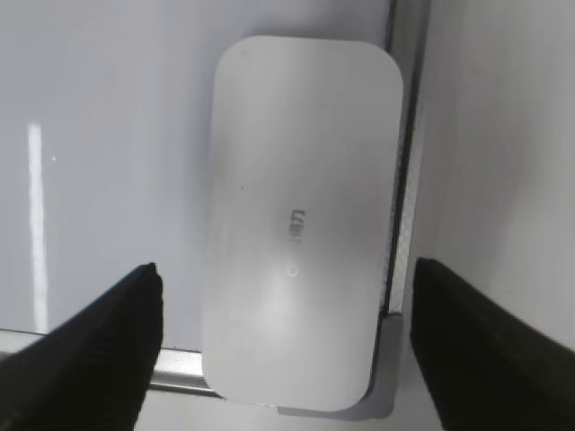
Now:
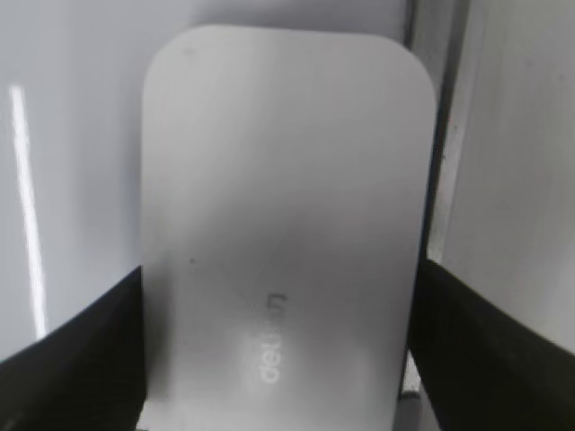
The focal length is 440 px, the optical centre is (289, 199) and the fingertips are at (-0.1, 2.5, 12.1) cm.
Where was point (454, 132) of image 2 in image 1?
[421, 111]
